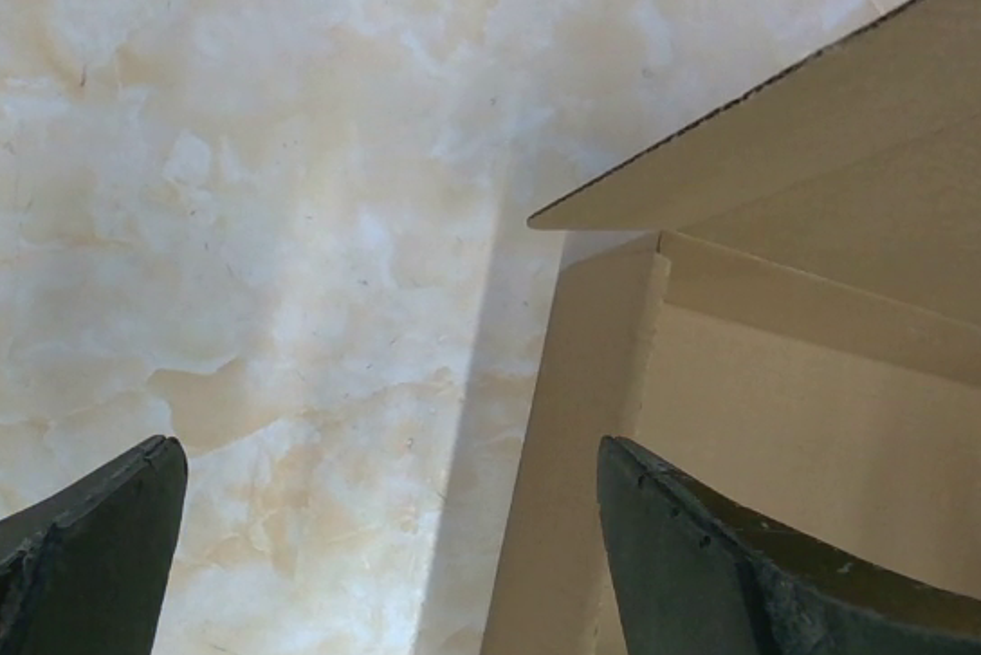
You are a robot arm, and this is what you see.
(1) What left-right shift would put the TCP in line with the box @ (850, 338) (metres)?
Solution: Probably 0.175 metres right.
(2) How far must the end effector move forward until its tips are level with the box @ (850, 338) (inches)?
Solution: Roughly 4.5 inches.
